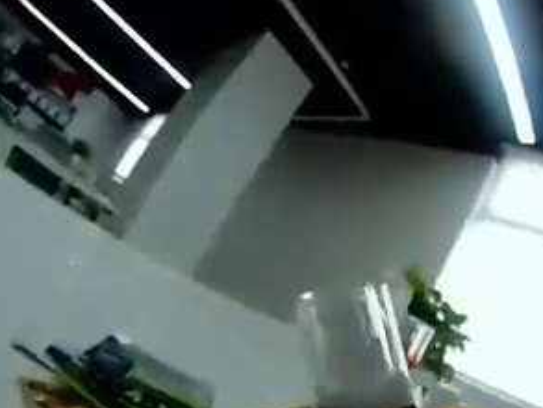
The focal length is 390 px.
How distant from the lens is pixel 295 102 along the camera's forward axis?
3434mm

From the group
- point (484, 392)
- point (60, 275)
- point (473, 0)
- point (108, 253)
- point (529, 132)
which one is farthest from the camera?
point (529, 132)

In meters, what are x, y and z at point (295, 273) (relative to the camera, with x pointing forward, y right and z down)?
(3.420, 0.205, 0.609)

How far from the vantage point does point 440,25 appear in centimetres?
242.9

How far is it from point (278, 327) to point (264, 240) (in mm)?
2563

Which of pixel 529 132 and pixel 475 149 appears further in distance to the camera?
pixel 475 149

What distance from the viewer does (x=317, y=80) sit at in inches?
145.61

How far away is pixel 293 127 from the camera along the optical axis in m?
4.611

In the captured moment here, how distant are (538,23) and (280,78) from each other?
2.107 metres

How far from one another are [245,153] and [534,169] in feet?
7.690

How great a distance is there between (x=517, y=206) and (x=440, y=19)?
1.511 m

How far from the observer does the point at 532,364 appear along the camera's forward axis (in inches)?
74.18

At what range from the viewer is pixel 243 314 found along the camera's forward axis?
1.145 metres

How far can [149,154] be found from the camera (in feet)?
10.480

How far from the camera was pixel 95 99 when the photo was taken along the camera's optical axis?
5210 millimetres

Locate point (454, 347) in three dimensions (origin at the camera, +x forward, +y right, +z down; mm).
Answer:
(1031, 538, 436)

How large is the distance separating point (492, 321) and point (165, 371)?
2491 mm

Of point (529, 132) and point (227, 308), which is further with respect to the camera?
point (529, 132)

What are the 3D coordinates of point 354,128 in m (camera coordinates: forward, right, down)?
(3.935, 0.838, -0.778)

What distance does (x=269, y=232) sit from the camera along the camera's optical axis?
389.1 centimetres

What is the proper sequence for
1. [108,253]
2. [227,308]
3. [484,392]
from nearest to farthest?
[108,253] → [227,308] → [484,392]

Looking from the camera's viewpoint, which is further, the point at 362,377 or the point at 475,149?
the point at 475,149

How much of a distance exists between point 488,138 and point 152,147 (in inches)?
110.93
